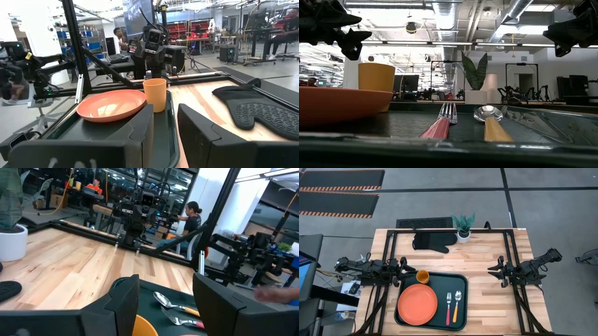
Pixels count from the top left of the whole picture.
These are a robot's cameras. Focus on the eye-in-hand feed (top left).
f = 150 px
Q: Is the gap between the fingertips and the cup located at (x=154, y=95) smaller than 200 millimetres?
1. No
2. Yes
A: 1
